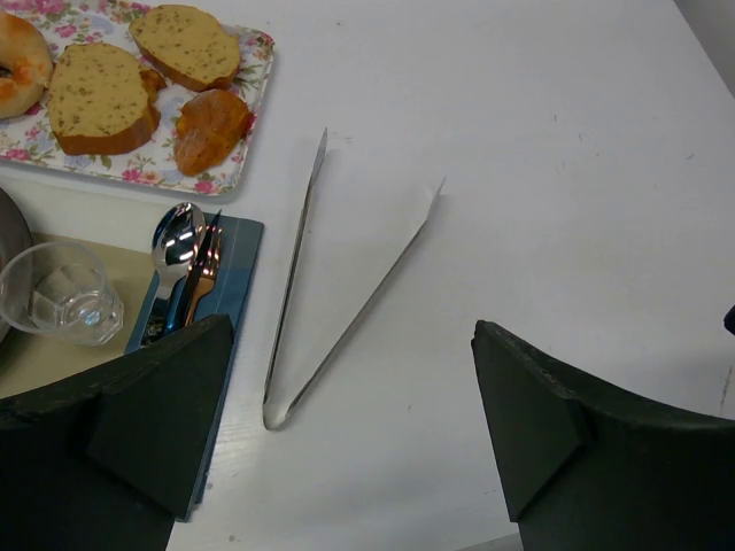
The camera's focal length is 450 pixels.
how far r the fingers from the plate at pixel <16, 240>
about 13.0 inches
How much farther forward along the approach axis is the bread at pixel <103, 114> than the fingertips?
about 11.0 inches
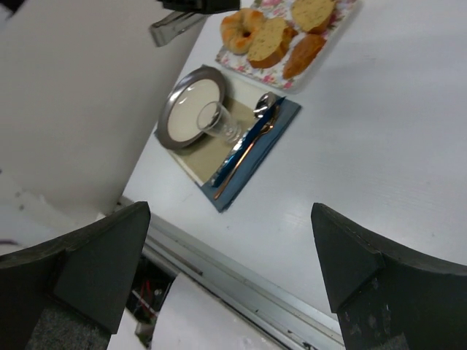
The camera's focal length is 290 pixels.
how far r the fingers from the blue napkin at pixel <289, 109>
about 15.7 inches
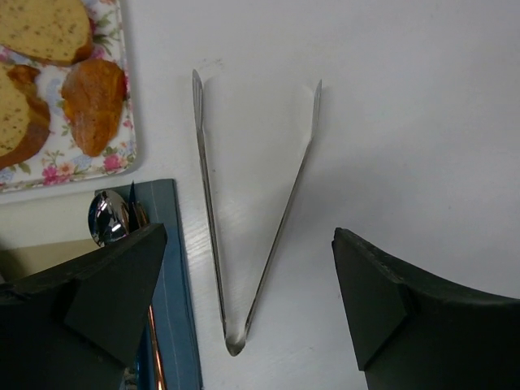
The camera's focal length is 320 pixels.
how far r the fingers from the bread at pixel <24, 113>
about 11.2 inches
